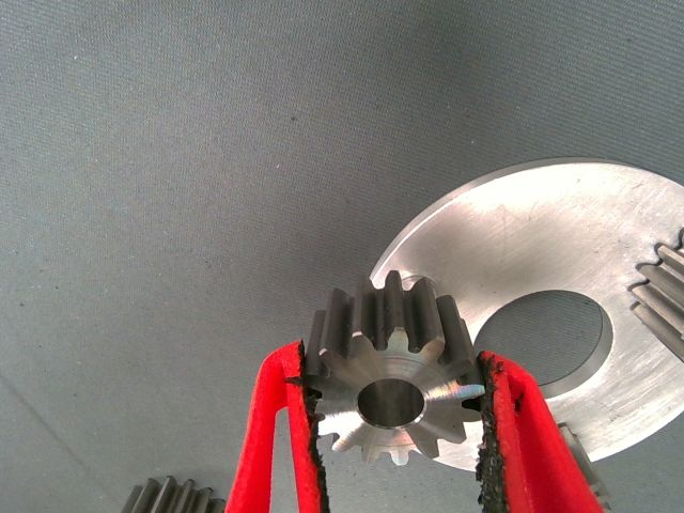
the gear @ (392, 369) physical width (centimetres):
3.4
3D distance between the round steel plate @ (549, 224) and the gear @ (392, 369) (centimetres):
8.2
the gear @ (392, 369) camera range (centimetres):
8.4
